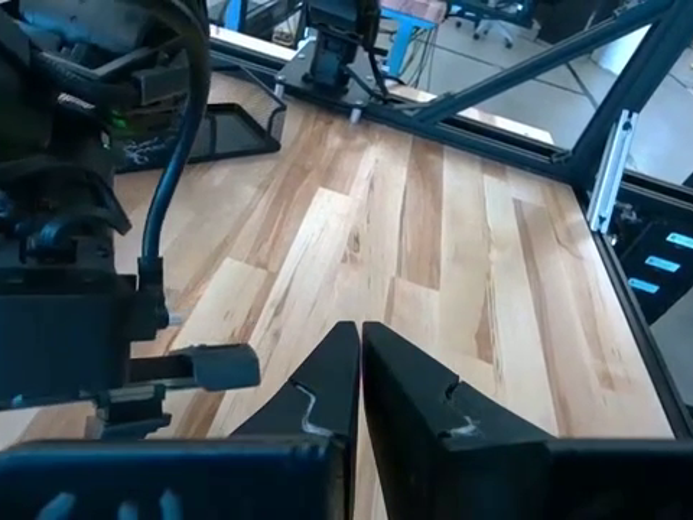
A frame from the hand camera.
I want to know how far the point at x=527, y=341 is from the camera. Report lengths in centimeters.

Depth: 39 centimeters.

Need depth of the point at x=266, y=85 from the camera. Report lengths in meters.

Approximately 0.62 meters.

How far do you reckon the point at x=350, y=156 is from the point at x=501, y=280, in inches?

roughly 9 inches

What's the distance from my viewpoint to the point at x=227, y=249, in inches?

Around 15 inches.

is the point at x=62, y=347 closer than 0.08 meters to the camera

no

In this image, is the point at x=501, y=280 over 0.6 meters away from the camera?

no

